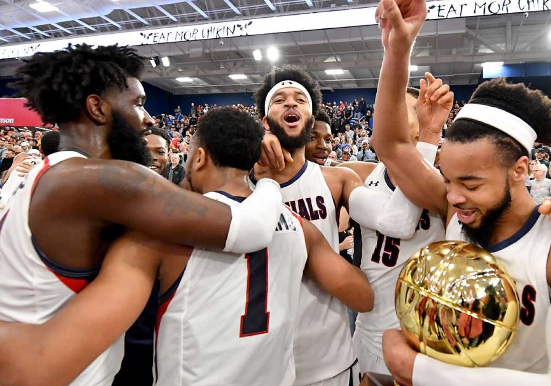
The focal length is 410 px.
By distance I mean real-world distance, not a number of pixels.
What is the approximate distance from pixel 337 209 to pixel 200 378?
4.60ft

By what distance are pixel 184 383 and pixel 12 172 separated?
496 cm

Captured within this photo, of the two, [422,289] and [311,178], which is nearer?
[422,289]

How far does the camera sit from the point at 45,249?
1361 millimetres

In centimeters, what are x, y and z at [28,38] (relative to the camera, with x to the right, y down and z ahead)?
(-1163, -731, 2019)

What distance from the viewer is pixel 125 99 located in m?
1.73

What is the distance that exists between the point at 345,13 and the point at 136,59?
11.5 metres

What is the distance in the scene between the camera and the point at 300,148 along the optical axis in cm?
269

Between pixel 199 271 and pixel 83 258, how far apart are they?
0.38 meters

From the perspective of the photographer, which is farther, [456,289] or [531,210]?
[531,210]

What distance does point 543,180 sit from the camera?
26.5ft

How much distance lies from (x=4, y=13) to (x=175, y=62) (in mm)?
7290

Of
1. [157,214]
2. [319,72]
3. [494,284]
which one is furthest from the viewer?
[319,72]

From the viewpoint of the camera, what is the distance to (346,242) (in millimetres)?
3811

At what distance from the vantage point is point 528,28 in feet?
51.1

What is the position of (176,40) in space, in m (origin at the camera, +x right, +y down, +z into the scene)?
(-3.33, -5.14, 14.13)

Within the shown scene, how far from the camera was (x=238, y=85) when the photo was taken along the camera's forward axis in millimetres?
24990

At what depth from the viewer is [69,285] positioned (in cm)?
139

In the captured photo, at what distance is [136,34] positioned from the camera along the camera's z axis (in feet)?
48.0

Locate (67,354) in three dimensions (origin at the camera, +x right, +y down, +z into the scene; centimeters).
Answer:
(-63, 49, 127)

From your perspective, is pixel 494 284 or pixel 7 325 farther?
pixel 7 325

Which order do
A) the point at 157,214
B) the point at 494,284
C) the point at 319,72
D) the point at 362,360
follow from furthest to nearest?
the point at 319,72 > the point at 362,360 > the point at 157,214 > the point at 494,284

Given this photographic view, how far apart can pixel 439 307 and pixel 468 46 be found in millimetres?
19039
